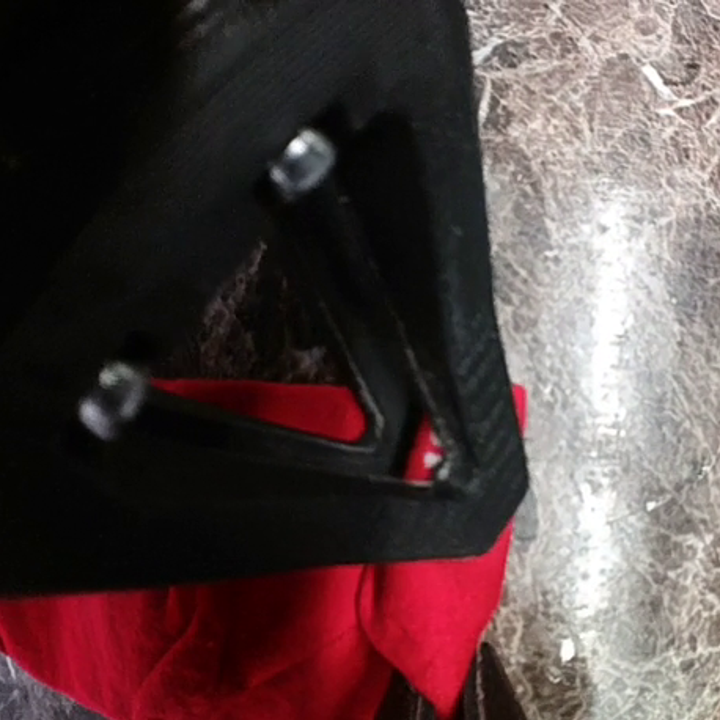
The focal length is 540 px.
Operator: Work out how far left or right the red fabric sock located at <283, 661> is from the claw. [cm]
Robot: 3.2 to the left
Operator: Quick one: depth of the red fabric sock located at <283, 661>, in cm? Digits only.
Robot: 9.2
